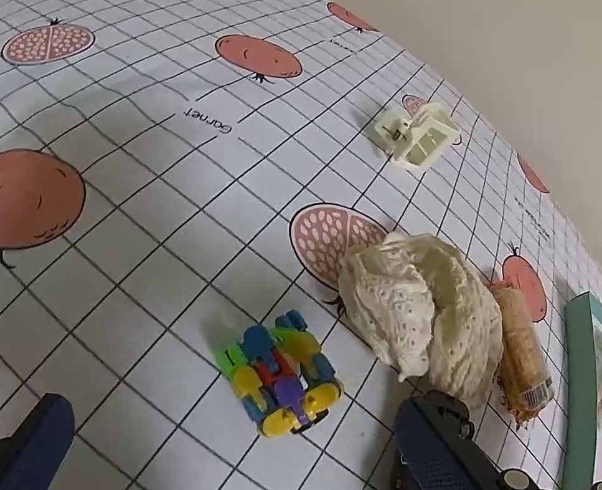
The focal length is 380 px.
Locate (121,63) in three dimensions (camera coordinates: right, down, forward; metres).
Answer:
(-0.114, -0.126, 0.218)

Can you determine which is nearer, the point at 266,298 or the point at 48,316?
the point at 48,316

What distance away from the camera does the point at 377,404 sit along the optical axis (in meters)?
0.173

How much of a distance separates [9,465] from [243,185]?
0.172 m

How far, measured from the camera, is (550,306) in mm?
293

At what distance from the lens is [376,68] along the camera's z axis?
0.353 m

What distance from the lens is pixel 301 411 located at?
4.72 inches

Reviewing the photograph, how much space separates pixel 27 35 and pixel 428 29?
1.403ft

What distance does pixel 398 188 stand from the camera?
0.857 ft

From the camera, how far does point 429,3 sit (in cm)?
39.3

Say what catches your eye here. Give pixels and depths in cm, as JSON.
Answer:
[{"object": "colourful block toy", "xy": [281, 375], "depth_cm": 12.5}]

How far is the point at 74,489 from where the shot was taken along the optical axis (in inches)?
3.95

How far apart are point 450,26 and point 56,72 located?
430mm

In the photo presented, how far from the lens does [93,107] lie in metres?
0.189

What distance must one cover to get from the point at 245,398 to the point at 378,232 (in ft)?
0.446

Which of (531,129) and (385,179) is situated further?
(531,129)

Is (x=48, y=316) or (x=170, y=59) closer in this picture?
(x=48, y=316)

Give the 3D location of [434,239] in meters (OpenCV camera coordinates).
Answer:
(0.074, -0.004, 0.201)
